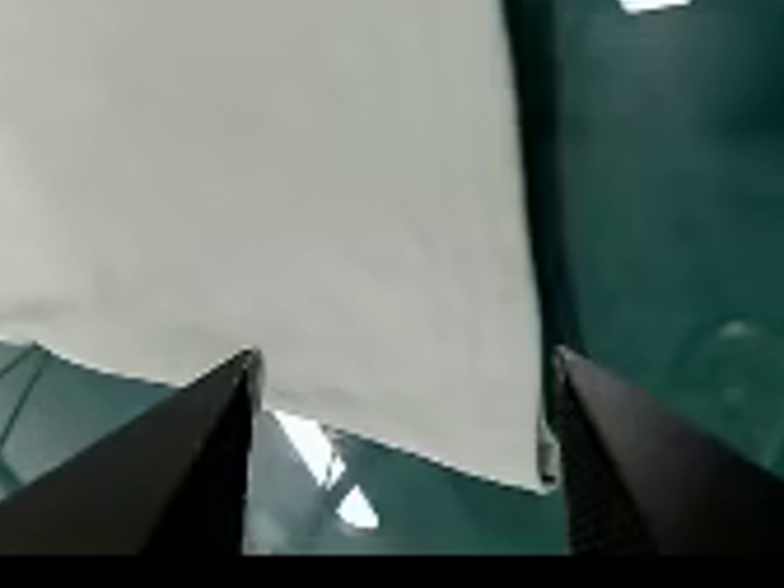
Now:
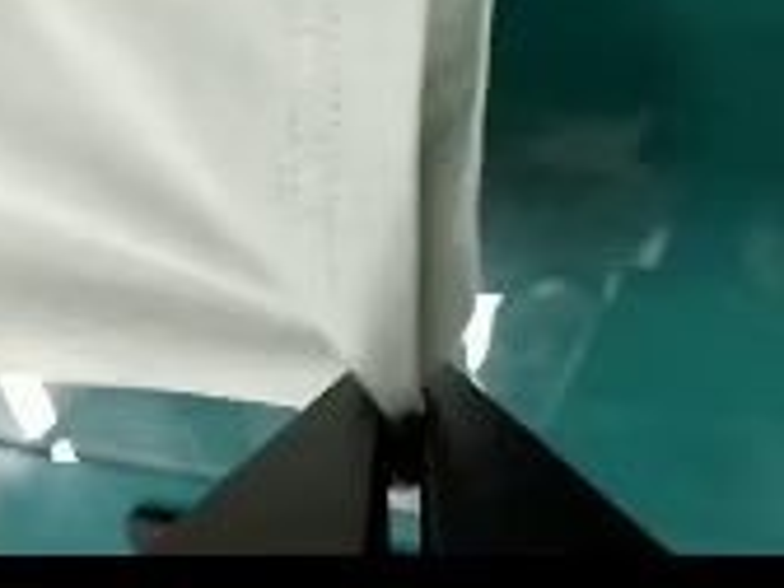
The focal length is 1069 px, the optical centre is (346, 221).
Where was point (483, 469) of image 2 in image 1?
on the gripper
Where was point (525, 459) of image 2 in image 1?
on the gripper
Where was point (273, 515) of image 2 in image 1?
on the gripper
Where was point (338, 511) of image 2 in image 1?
on the gripper
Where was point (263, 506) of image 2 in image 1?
on the gripper
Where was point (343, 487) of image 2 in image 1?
on the gripper
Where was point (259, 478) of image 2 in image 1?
on the gripper
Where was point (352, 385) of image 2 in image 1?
on the gripper
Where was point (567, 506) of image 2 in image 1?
on the gripper
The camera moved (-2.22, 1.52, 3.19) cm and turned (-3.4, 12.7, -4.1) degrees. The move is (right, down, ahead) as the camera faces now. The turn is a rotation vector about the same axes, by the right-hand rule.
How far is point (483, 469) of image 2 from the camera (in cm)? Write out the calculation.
Match in image 1: it moves with the camera, so can't triangulate
Depth by eye ≈ 12.1 cm
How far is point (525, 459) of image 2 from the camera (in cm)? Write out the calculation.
Match in image 1: it moves with the camera, so can't triangulate
Depth by eye ≈ 12.4 cm
